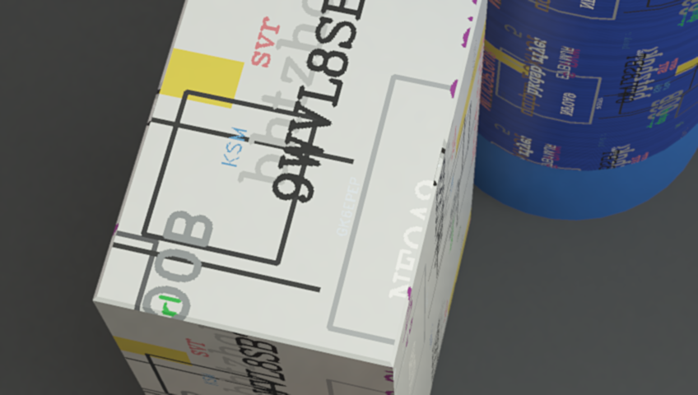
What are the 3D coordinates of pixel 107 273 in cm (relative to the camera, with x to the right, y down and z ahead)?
(-5.0, 1.6, 35.9)

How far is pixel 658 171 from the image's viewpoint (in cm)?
51.1

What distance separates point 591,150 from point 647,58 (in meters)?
0.056

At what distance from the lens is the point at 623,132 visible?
47.0cm

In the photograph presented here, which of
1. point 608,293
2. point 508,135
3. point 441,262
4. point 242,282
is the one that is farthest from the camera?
point 608,293

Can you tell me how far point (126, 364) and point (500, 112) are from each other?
13.8 cm

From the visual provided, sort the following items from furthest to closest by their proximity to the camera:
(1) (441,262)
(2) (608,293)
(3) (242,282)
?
(2) (608,293) → (1) (441,262) → (3) (242,282)

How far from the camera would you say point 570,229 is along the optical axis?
0.530 meters

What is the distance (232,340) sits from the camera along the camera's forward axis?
0.360m

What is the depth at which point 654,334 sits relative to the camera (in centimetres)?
51.6

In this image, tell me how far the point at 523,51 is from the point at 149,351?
123mm

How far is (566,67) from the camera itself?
0.434 meters

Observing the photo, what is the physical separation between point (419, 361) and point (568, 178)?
0.095 m

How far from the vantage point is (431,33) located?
376 millimetres

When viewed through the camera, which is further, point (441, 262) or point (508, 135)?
point (508, 135)

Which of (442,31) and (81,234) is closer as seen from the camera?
(442,31)

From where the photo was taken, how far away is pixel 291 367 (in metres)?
0.369

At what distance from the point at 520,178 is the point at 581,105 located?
2.39 inches

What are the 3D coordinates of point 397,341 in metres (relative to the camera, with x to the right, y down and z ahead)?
(0.010, 0.029, 0.352)

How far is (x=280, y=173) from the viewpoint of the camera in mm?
366

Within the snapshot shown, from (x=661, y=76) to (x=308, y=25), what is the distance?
0.108 meters

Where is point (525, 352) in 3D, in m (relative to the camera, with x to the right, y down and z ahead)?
(0.052, 0.046, 0.516)
